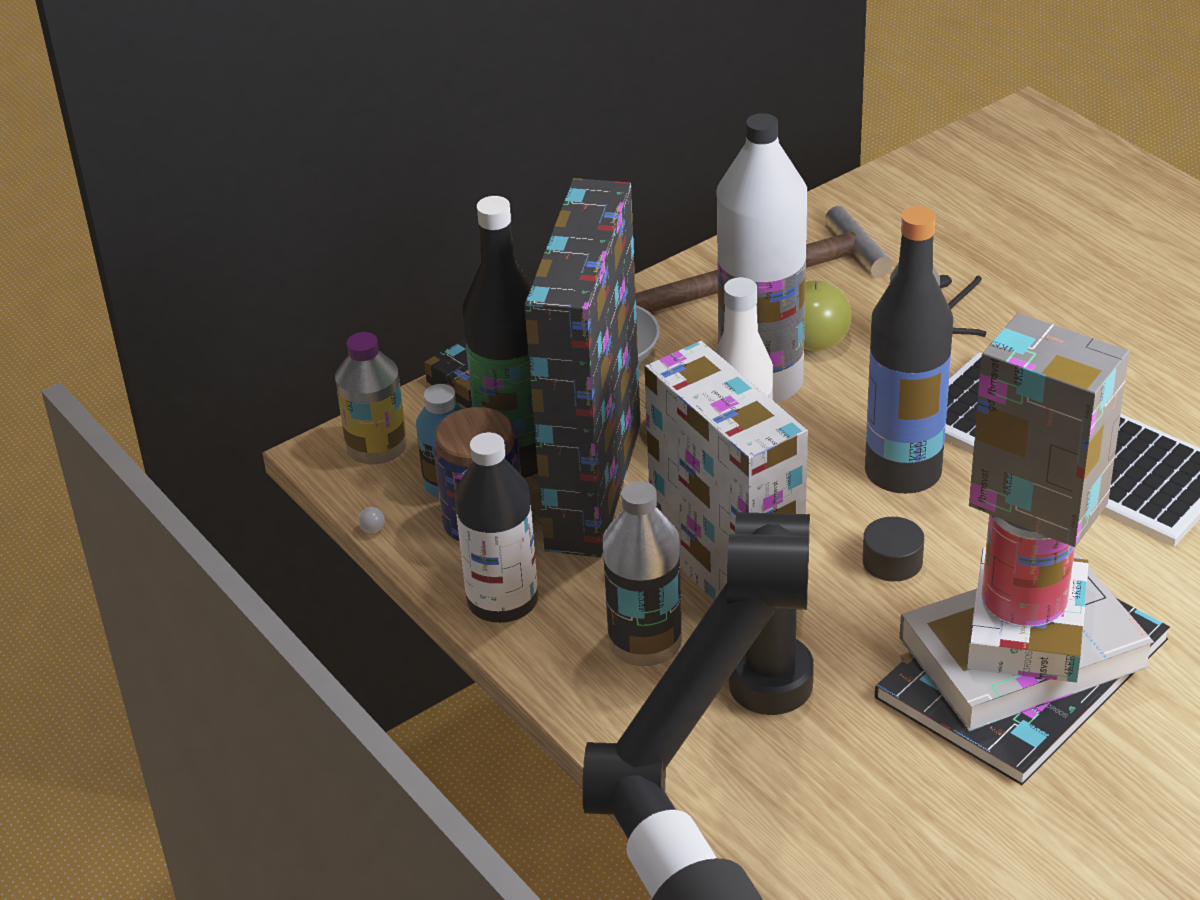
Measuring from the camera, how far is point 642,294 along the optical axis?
7.832 ft

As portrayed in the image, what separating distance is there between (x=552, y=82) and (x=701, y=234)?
0.392 m

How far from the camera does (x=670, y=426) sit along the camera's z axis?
1994 millimetres

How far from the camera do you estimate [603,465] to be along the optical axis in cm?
207.3

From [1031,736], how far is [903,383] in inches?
14.39

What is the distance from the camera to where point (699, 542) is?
203.8 cm

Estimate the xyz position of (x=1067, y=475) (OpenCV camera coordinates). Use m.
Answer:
(0.374, 0.020, 1.777)

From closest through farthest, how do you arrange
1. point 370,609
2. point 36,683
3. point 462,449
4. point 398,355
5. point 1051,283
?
point 462,449 → point 1051,283 → point 398,355 → point 370,609 → point 36,683

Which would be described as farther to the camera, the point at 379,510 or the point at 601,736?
the point at 379,510

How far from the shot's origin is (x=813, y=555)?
2.102 metres

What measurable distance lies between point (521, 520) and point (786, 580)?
1.197ft

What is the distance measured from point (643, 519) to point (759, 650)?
0.152 meters

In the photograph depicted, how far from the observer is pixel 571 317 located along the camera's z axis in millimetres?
1930

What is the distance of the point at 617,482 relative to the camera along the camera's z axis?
2.157 m

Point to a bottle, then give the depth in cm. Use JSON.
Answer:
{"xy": [496, 534], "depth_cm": 198.0}

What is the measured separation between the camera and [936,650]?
1.935 metres

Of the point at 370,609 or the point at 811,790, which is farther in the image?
the point at 370,609

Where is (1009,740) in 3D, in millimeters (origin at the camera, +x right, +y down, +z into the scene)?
(349, 248, 1893)
